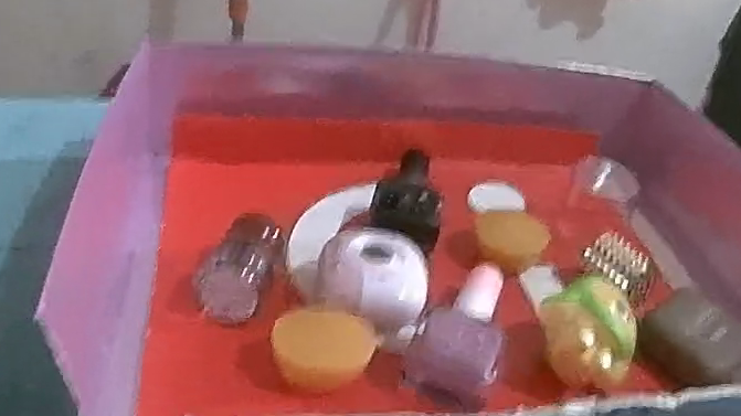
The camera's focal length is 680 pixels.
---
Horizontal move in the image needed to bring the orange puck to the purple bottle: right.
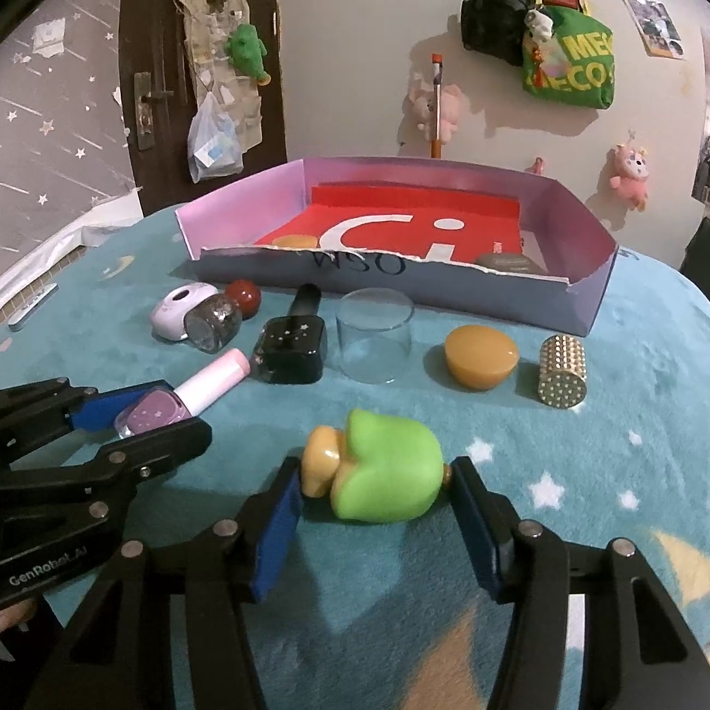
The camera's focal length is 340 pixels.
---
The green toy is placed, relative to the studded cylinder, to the left in this shot.
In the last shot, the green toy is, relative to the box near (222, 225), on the right.
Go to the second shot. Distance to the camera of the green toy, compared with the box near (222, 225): closer.
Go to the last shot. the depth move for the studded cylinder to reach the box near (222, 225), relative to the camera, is farther
